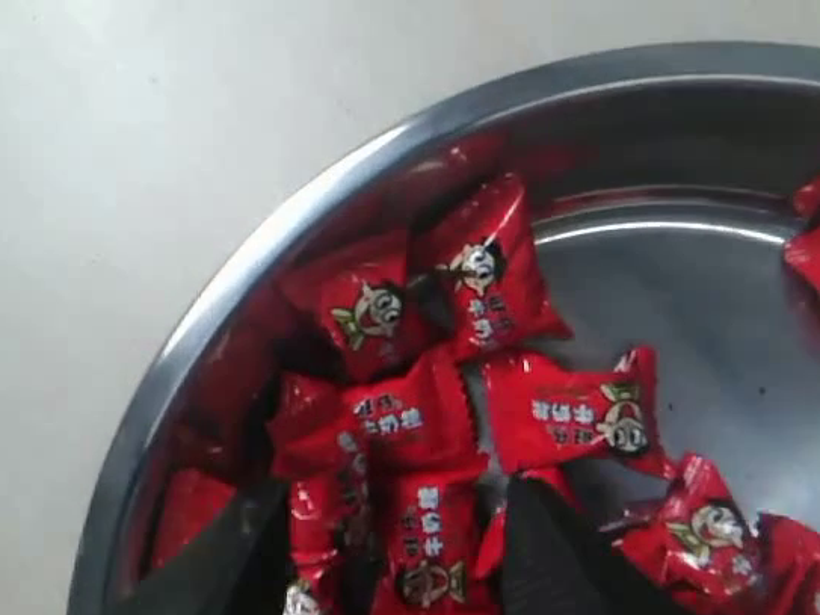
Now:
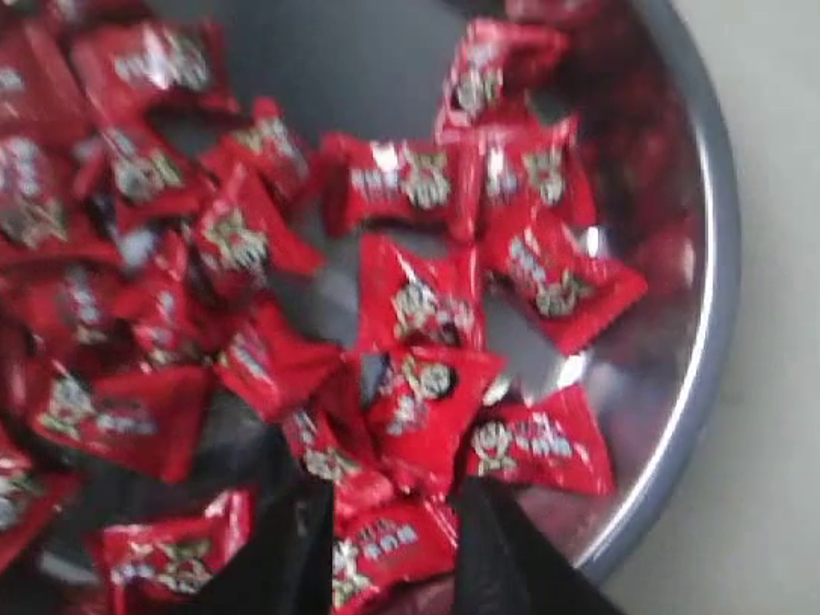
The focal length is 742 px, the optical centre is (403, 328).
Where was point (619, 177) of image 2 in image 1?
out of view
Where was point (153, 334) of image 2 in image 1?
out of view
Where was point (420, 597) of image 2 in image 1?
out of view
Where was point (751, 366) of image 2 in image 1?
out of view
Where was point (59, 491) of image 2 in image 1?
out of view
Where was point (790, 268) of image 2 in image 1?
out of view
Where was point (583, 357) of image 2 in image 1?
out of view
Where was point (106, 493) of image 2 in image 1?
out of view
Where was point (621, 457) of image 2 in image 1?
out of view
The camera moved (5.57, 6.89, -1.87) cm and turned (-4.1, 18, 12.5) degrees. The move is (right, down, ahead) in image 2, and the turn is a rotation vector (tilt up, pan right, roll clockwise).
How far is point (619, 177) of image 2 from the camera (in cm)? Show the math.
In image 1: out of view, so can't triangulate
Depth by eye ≈ 19.7 cm
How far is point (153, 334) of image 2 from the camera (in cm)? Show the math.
In image 1: out of view, so can't triangulate
Depth by eye ≈ 17.7 cm
